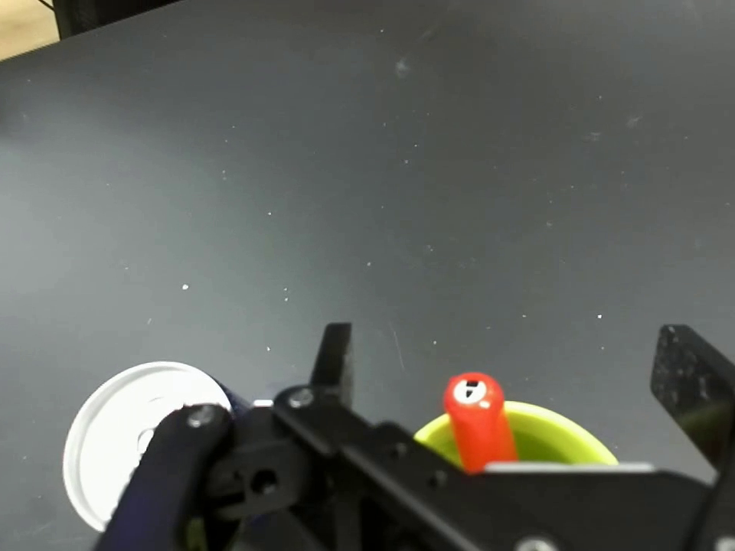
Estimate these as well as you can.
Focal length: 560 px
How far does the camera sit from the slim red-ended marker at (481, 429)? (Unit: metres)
0.156 m
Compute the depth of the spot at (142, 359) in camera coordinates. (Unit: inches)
11.7 in
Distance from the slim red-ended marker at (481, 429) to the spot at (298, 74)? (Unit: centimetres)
28.3 cm
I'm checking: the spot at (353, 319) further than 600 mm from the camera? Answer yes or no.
no
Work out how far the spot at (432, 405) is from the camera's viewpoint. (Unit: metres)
0.277 m
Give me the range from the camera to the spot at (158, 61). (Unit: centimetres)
37.7 cm
